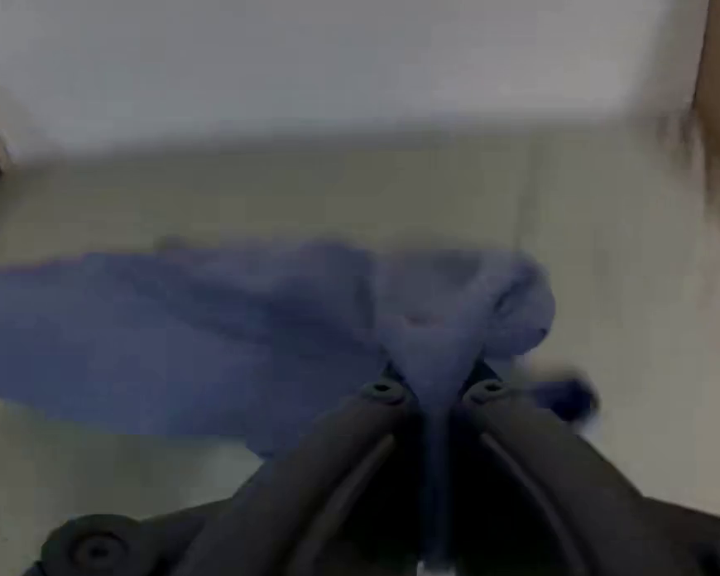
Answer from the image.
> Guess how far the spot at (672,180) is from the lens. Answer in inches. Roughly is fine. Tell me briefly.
Approximately 18 inches.
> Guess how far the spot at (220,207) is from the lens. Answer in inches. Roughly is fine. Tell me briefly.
Approximately 24 inches.
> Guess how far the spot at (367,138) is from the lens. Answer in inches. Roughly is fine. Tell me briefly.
Approximately 25 inches.
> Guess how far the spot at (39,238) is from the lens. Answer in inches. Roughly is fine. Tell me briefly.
Approximately 25 inches.
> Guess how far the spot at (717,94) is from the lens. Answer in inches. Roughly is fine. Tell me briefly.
Approximately 20 inches.
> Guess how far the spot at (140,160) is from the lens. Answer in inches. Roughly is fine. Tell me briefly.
Approximately 29 inches.
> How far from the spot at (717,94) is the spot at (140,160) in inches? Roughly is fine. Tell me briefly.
Just about 37 inches.
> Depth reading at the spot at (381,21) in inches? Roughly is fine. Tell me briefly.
It's roughly 24 inches from the lens.
